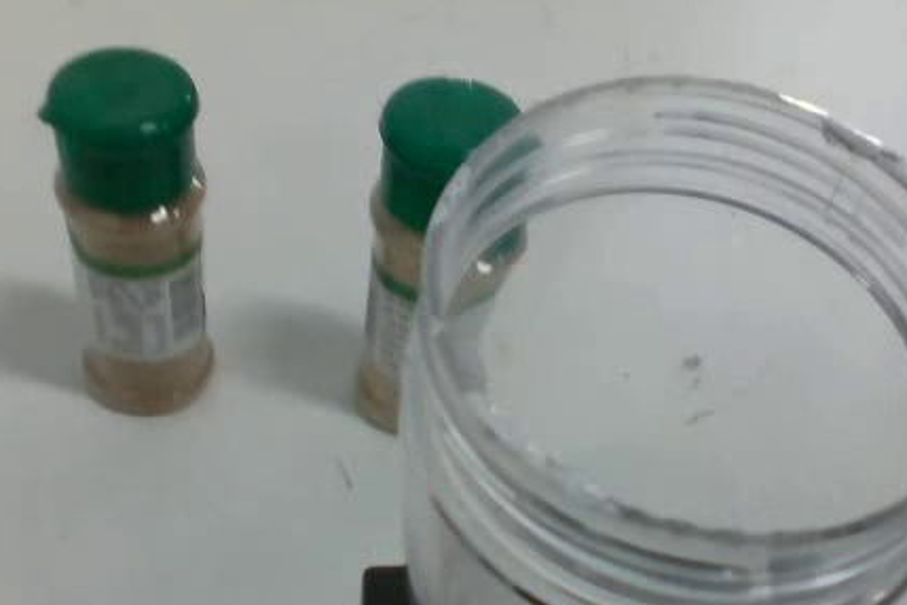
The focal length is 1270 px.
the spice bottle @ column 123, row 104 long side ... 103 millimeters.
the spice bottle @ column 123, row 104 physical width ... 32 millimeters.
